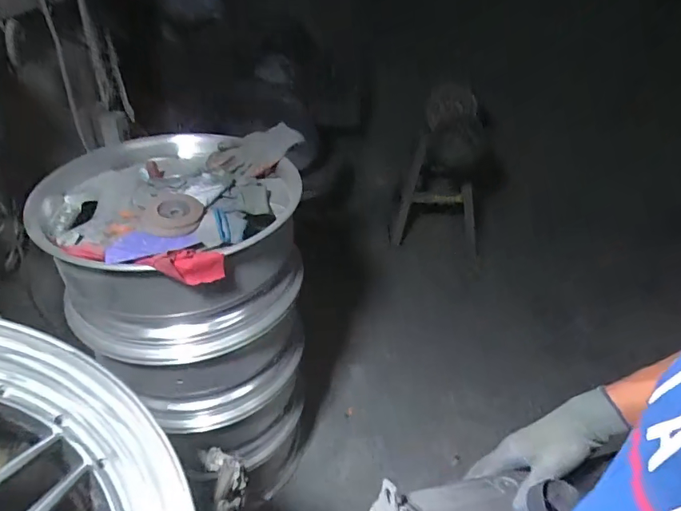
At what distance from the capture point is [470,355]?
189.9 cm

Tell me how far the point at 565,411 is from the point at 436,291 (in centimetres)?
147.0

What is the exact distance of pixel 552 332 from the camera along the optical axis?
73.42 inches

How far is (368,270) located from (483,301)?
1.682ft

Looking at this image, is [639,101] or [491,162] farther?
[491,162]

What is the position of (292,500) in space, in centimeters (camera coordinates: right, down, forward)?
(-12.1, 62.4, 117.1)

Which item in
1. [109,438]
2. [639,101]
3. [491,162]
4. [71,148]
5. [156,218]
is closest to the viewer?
[109,438]

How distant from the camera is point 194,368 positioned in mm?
863

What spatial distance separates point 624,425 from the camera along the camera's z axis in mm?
476

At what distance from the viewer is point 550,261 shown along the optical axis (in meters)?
1.936

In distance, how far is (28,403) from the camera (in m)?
0.492

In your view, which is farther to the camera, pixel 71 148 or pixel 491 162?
pixel 491 162

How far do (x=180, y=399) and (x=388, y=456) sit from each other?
2.275 feet

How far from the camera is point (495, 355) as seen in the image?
1.889 meters

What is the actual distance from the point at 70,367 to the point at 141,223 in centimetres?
34.0

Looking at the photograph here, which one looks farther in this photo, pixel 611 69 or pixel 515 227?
pixel 515 227

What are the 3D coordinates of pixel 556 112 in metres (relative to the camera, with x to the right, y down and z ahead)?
(0.653, -0.431, 1.387)

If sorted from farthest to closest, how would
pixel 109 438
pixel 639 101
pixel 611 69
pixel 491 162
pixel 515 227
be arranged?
pixel 515 227
pixel 491 162
pixel 639 101
pixel 611 69
pixel 109 438

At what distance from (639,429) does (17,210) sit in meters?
1.049

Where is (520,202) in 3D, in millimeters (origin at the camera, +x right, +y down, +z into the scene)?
(719, -212, 1833)

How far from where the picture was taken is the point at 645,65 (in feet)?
4.279

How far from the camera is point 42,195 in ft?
2.780

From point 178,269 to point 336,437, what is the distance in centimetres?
83.3
